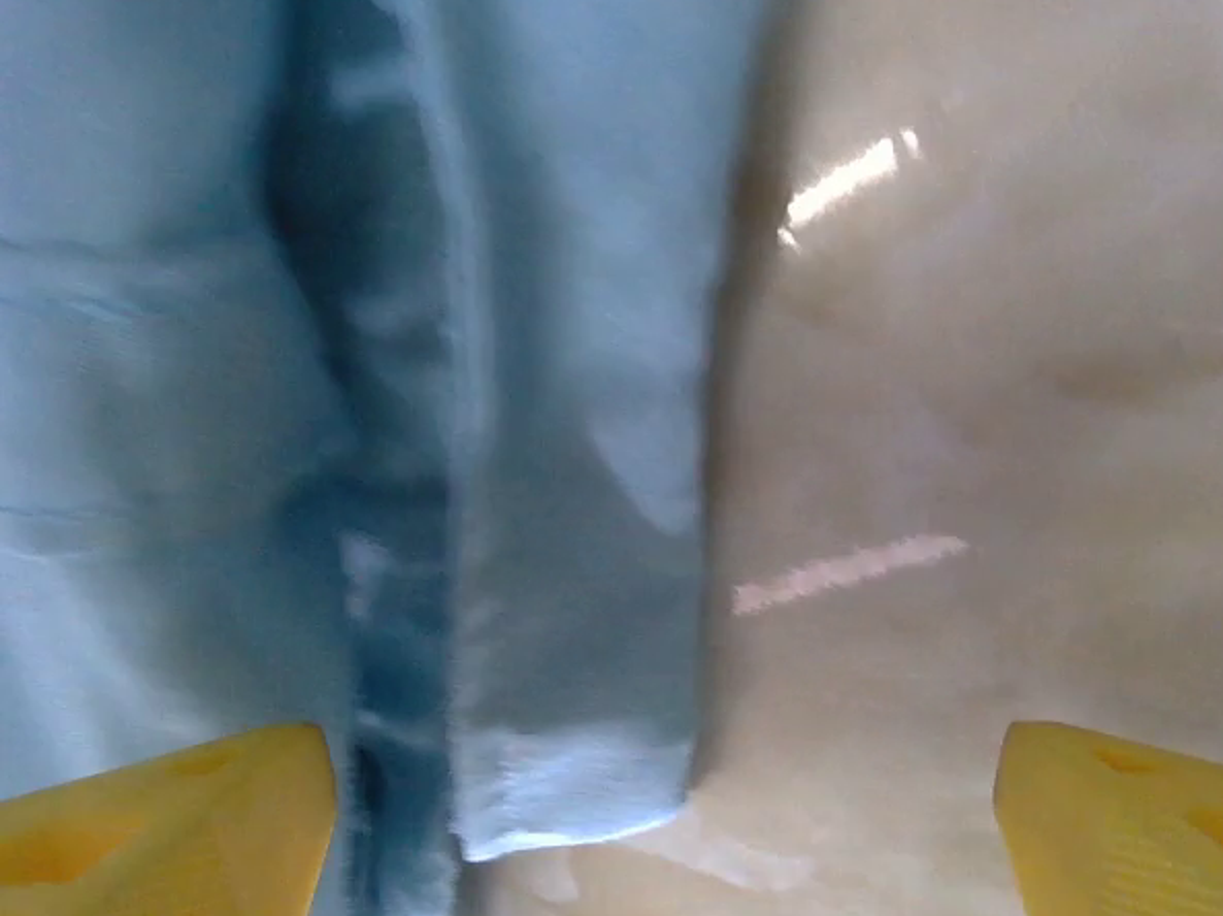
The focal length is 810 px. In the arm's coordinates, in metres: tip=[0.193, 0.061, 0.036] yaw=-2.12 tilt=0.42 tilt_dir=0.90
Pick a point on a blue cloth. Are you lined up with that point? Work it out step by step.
Blue cloth: at (364, 225)
Going straight down, the gripper lands at: (743, 632)
Error right in the image ≈ -0.051 m
Error up in the image ≈ 0.055 m
Image right, in the arm's axes = (cos(yaw), sin(yaw)) = (cos(-2.12), sin(-2.12)) = (-0.522, -0.853)
Image up, in the arm's axes = (-sin(yaw), cos(yaw)) = (0.853, -0.522)
Move = error right * image right + error up * image up = -0.051 * (-0.522, -0.853) + 0.055 * (0.853, -0.522) = (0.074, 0.015) m
Goal = tip + move = (0.193, 0.061) + (0.074, 0.015) = (0.267, 0.076) m
Distance to move = sqrt(0.074^2 + 0.015^2) = 0.076 m
Lined up (within 0.02 m)? 0.076 >= 0.02, so no
